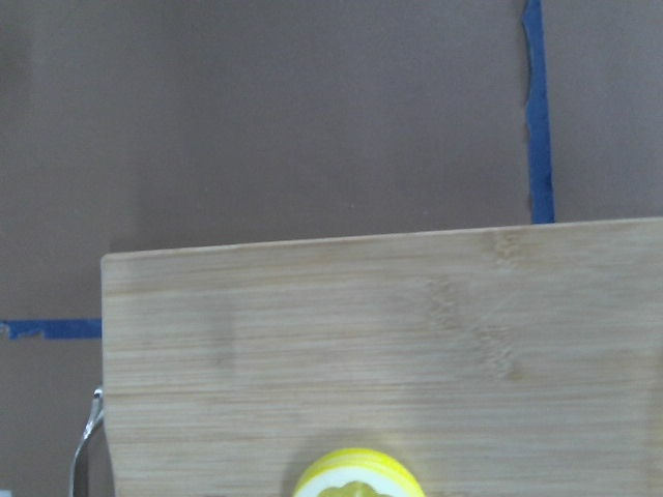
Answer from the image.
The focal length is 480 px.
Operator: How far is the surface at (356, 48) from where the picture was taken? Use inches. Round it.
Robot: 9 in from the camera.
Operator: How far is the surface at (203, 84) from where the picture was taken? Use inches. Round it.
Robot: 10 in from the camera.
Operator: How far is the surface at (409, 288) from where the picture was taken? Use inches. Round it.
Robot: 9 in from the camera.
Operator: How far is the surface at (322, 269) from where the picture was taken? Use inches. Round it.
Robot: 9 in from the camera.
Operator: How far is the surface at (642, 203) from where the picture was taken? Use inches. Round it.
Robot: 9 in from the camera.
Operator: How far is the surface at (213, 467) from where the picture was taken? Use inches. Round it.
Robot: 9 in from the camera.
